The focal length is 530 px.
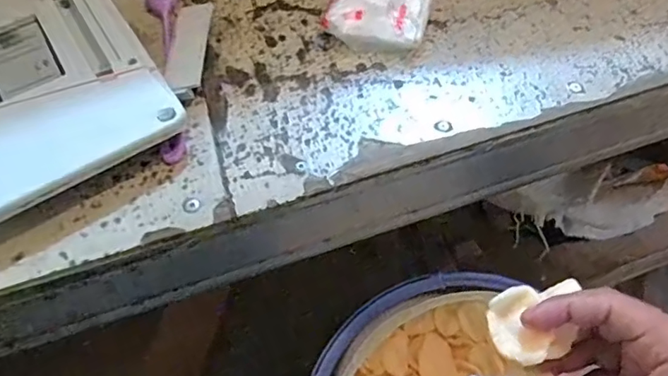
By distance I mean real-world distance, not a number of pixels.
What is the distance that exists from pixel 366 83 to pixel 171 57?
14.9cm

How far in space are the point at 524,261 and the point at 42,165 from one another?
595mm

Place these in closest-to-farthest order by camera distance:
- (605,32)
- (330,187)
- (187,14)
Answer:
(330,187) < (605,32) < (187,14)

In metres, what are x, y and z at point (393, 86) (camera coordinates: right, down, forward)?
(0.045, -0.075, 0.387)

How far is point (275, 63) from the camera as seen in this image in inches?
16.20

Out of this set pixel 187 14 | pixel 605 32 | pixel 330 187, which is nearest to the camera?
pixel 330 187

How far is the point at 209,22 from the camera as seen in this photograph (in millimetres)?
439

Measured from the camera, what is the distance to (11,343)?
1.249 feet

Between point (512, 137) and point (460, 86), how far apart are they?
0.053 metres

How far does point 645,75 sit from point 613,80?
0.022m

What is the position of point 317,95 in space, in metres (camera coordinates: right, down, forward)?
(-0.011, -0.069, 0.391)

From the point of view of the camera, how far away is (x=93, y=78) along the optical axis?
15.01 inches

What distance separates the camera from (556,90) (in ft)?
1.208

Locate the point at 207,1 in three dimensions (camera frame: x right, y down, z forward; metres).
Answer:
(-0.105, -0.158, 0.456)

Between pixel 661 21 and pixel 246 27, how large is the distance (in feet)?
1.087

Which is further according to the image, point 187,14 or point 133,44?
point 187,14

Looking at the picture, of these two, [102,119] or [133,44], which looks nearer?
[102,119]

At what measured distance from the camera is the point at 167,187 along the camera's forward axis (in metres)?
0.360

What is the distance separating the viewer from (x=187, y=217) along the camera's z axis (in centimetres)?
34.6

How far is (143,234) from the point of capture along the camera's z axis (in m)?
0.343

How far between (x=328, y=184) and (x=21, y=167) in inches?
7.24

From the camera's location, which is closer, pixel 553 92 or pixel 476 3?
pixel 553 92

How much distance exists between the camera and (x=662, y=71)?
0.363m
